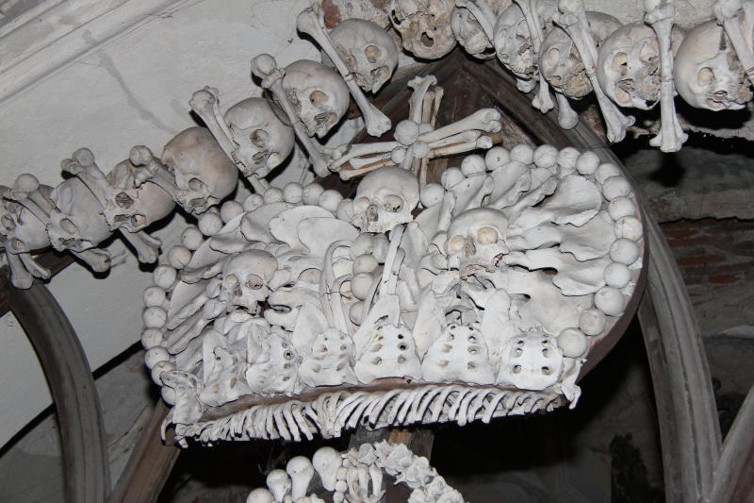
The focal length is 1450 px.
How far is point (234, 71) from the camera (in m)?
3.213
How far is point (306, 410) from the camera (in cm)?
269.1
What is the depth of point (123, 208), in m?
3.061
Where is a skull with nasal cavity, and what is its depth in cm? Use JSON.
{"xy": [477, 240], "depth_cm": 259.8}
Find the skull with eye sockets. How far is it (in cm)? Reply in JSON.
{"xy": [199, 170], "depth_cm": 303.9}
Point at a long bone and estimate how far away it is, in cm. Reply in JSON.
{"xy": [329, 48], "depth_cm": 301.0}
